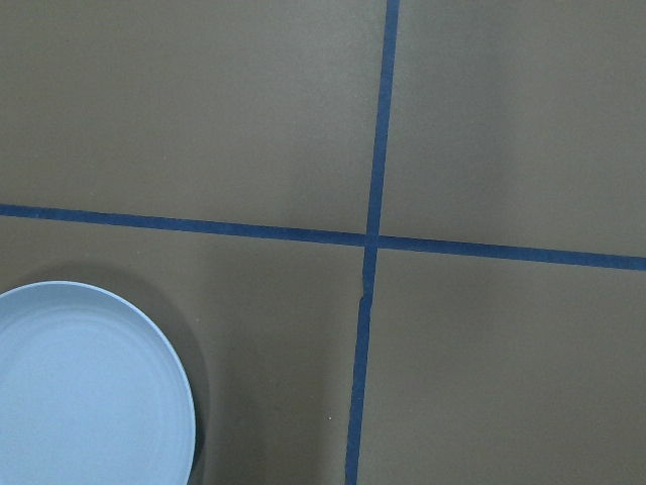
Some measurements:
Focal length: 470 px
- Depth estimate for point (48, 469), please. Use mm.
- 384 mm
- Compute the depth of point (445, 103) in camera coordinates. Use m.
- 0.383 m
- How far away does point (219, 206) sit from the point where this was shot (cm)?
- 39.3 cm
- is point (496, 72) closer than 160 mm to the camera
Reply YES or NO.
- NO
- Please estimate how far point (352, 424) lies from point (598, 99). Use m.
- 0.324 m
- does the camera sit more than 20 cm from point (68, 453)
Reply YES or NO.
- YES
